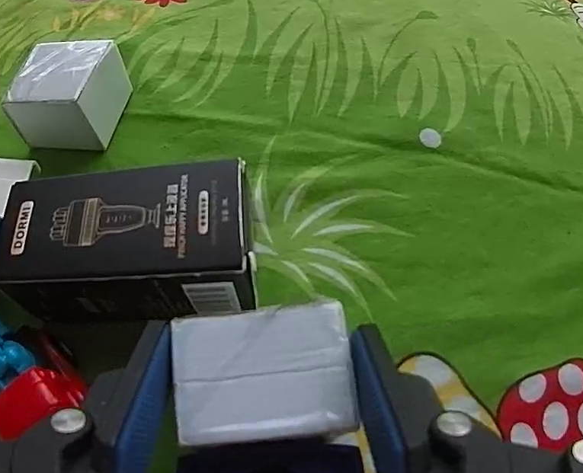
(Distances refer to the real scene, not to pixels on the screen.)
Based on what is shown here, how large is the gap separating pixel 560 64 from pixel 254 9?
0.181 metres

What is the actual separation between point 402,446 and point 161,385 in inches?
2.30

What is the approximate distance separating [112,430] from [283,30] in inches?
8.47

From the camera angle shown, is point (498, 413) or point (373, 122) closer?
point (498, 413)

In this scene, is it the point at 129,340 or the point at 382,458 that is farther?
the point at 129,340

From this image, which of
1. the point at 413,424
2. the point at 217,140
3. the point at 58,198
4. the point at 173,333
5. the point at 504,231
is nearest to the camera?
the point at 413,424

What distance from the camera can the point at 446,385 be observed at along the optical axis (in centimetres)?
14.8

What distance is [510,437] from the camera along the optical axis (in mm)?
138

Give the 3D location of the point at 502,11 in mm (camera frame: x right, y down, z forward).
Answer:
(135, -139, 249)

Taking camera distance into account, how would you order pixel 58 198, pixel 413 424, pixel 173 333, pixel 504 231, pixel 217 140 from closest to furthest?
pixel 413 424 → pixel 173 333 → pixel 58 198 → pixel 504 231 → pixel 217 140

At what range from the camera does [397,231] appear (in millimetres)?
175

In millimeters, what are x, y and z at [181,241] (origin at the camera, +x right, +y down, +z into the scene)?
(-31, 2, 129)

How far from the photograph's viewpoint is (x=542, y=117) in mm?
204

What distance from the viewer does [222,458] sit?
114 mm

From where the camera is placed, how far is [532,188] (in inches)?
7.26

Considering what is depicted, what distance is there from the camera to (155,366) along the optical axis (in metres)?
0.103

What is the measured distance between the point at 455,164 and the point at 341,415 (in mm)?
125

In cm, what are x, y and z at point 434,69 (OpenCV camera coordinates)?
(7.3, -8.3, 21.8)

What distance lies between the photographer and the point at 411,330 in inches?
6.19

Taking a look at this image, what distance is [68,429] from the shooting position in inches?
2.91

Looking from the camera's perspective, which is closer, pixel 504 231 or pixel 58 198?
pixel 58 198

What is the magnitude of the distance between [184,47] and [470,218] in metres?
0.164

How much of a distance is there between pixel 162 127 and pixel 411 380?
15.6cm
